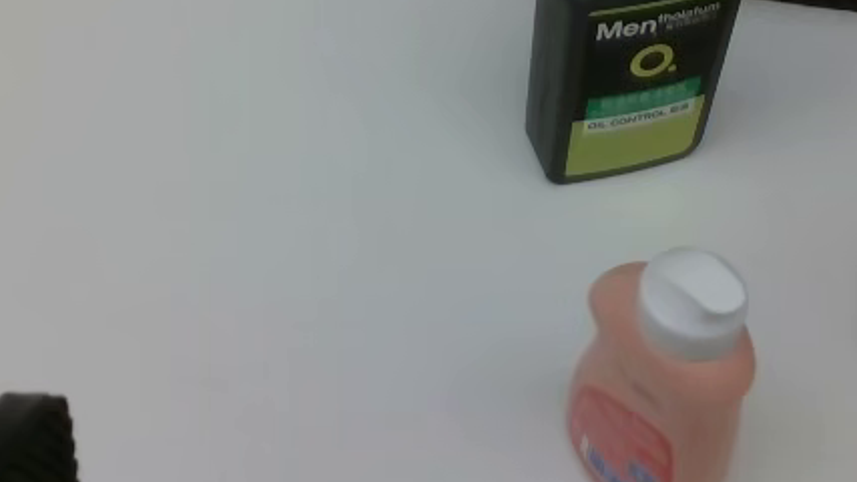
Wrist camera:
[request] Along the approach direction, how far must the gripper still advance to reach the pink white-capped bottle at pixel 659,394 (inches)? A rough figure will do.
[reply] About 8 in.
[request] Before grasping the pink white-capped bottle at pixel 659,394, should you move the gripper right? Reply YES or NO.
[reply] YES.
